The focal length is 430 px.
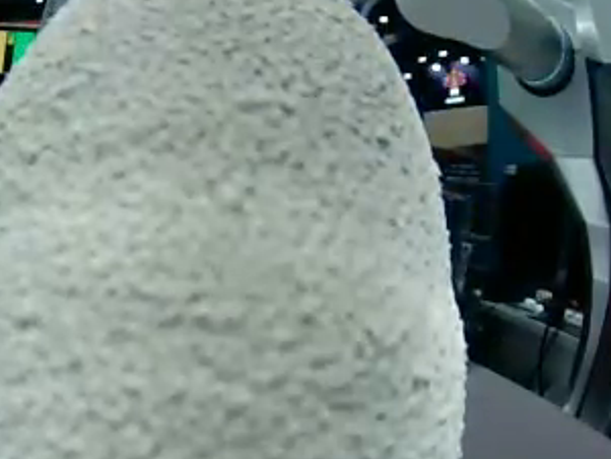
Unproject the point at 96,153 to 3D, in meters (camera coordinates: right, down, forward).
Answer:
(-0.024, -0.010, 0.047)

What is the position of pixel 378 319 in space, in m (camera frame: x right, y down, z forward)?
(0.009, 0.010, 0.049)

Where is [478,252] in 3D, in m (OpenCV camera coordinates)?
(0.948, 0.075, 2.209)

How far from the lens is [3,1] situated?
149.90 inches

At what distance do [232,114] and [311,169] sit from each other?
12 mm

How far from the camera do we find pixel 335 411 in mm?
43

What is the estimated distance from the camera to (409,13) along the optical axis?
1.516 ft

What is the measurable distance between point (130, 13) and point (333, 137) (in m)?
0.033

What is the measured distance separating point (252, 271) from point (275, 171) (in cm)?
1.3

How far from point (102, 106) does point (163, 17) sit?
1.7cm

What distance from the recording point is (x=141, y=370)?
0.124 feet

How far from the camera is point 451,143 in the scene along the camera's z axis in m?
4.434

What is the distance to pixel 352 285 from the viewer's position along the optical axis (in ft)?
0.161

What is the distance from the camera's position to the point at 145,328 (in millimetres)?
39

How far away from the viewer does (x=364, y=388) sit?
45mm

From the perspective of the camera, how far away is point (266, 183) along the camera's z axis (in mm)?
50
